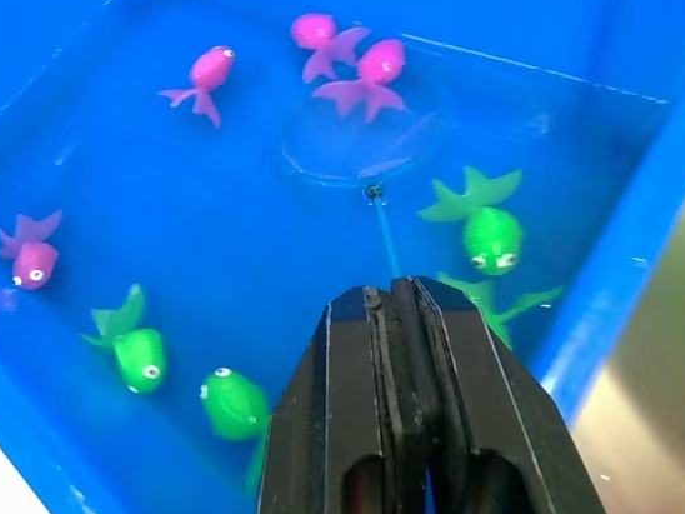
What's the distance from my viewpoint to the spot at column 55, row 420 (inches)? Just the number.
4
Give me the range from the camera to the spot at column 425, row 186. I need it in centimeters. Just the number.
18
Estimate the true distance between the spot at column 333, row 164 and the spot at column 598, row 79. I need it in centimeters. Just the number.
10
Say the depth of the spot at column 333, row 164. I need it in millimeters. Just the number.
195
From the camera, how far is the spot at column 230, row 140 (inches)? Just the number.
8
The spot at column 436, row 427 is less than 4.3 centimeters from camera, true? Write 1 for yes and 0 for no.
0
